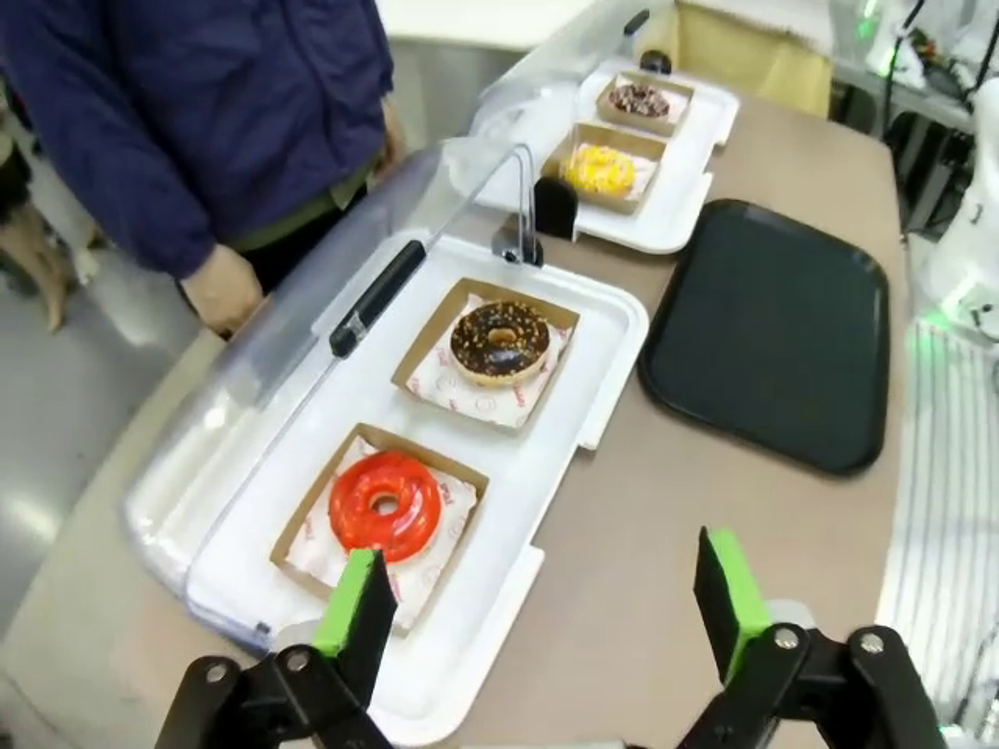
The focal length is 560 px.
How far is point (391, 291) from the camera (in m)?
0.34
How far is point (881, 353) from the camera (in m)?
0.54
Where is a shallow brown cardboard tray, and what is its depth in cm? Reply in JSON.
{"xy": [372, 436], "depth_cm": 48.1}
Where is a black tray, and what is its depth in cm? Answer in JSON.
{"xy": [768, 347], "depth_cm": 54.9}
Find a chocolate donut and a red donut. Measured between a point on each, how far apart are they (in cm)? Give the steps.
Chocolate donut: at (501, 342), depth ≈ 53.1 cm
Red donut: at (394, 476), depth ≈ 44.6 cm
Gap across the image ≈ 14.5 cm
Depth gap = 53.1 - 44.6 = 8.5 cm
Distance = √(gap across the image² + depth gap²) = √(14.5² + 8.5²) = 16.8 cm
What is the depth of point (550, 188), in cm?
60.4
